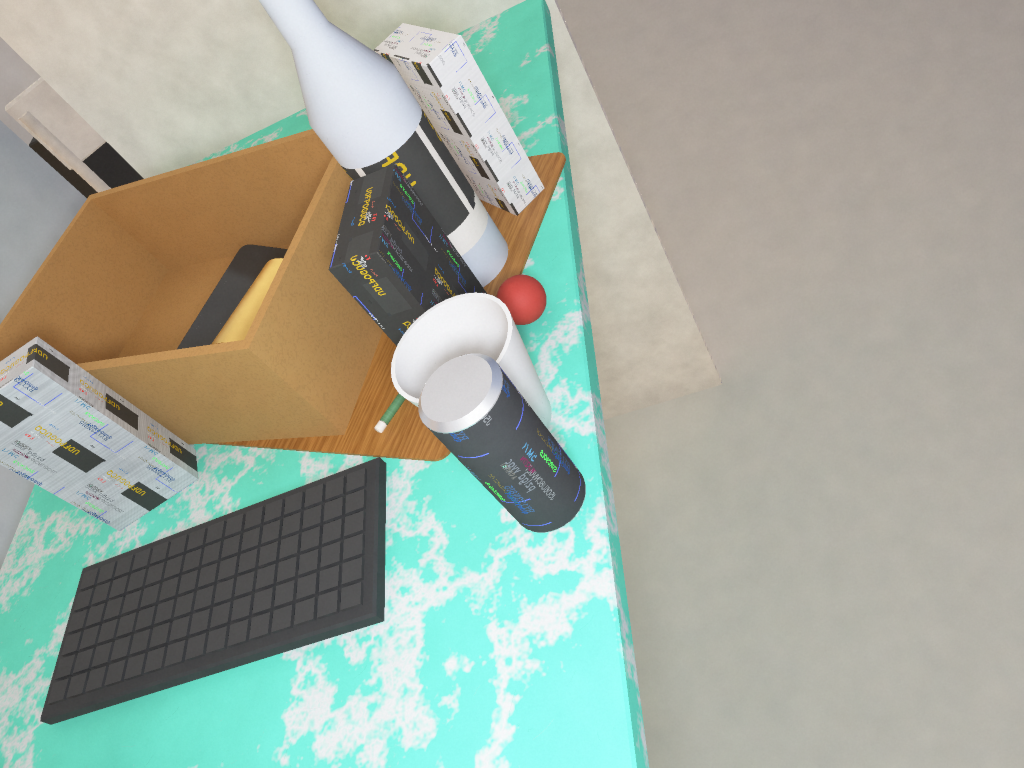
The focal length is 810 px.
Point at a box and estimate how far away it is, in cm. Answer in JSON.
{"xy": [464, 114], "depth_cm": 65.7}
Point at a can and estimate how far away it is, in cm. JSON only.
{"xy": [502, 442], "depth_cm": 45.1}
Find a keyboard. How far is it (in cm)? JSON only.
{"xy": [226, 593], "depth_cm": 60.2}
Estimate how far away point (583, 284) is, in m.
0.676
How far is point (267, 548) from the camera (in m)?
0.610
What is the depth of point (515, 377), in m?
0.523
